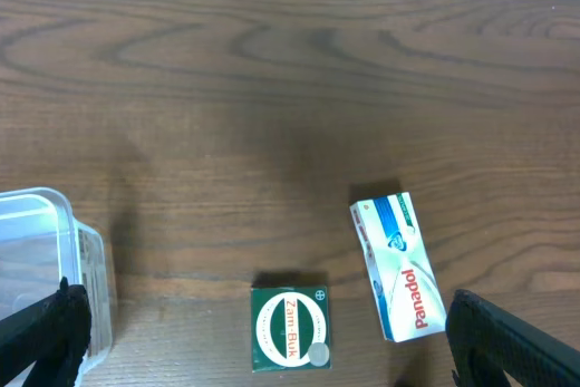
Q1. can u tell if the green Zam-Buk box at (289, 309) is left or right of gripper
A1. Right

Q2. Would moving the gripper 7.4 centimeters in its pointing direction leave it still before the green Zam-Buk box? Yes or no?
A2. Yes

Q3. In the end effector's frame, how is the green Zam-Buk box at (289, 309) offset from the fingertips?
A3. Right: 1.6 centimeters, down: 14.0 centimeters and forward: 15.1 centimeters

